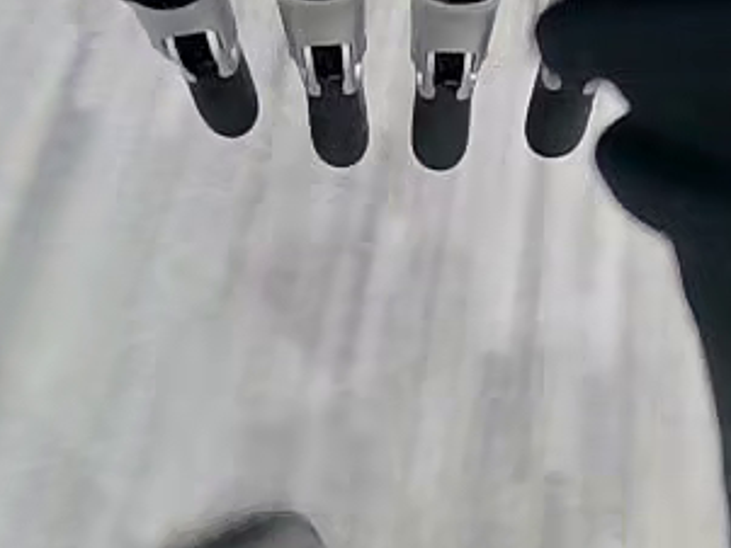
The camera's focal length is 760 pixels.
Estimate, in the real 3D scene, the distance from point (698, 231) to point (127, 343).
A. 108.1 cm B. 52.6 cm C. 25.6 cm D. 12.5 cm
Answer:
B
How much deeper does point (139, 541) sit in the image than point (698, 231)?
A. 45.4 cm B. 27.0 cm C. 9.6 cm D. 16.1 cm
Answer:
A
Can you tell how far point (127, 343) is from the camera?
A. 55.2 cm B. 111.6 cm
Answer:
A
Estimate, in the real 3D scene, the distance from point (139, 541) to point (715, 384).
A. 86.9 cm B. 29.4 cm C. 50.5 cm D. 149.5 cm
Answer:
C
